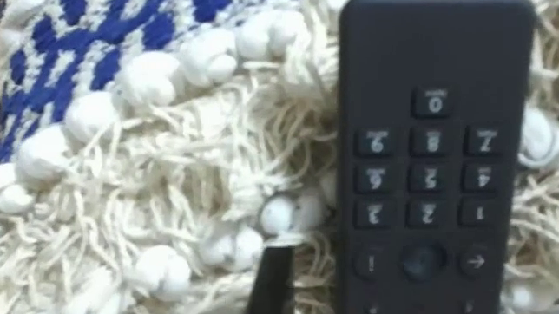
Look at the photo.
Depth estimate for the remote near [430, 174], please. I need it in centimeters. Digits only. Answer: 15.3
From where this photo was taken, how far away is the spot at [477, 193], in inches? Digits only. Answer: 6.1
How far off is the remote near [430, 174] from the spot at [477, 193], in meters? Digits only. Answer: 0.014
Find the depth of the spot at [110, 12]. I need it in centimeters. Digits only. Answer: 25.9
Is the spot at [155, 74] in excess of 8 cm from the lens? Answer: yes
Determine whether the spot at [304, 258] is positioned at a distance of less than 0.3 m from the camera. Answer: yes
